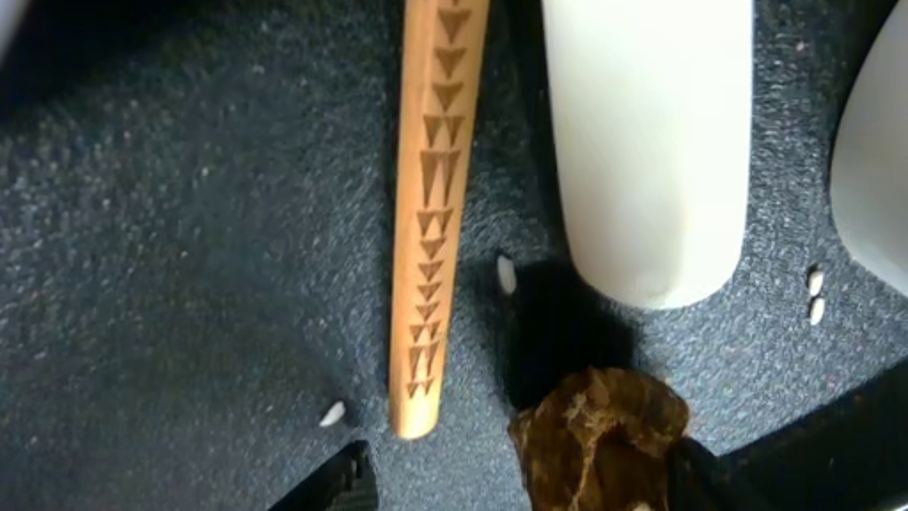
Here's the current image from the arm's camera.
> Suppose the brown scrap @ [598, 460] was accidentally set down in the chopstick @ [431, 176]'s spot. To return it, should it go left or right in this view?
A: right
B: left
A
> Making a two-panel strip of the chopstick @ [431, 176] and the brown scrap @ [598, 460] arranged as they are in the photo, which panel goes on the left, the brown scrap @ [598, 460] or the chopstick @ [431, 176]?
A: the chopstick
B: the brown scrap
A
